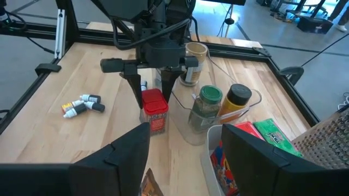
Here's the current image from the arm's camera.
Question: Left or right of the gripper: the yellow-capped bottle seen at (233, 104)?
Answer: right

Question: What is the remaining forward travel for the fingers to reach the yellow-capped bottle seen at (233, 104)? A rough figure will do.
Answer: 24 centimetres

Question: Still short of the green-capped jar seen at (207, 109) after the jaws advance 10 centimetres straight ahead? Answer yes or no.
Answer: yes

